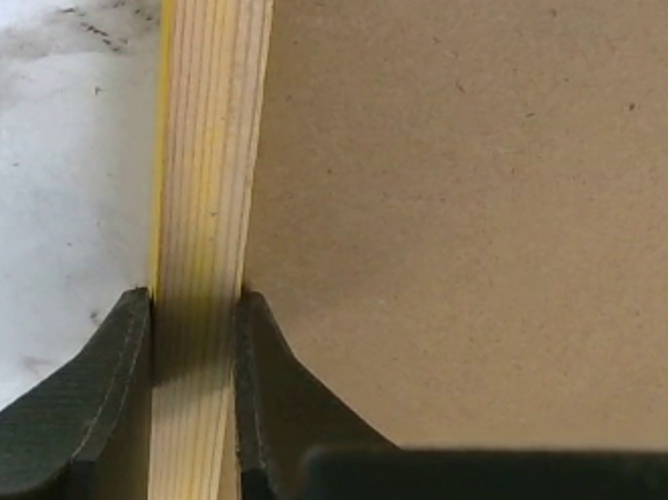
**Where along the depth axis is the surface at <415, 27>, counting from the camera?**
5.1 in

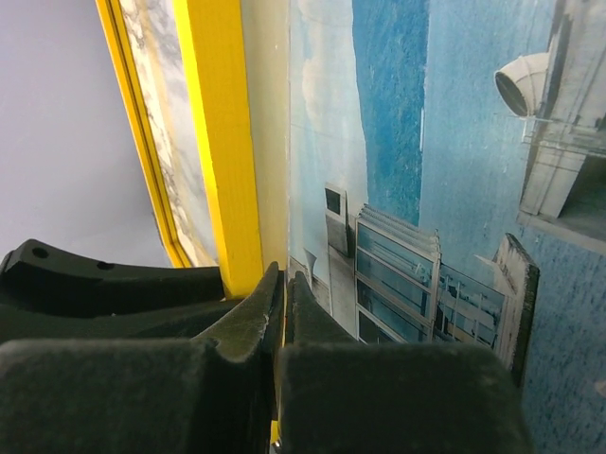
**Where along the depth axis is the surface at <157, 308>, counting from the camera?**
8.9 in

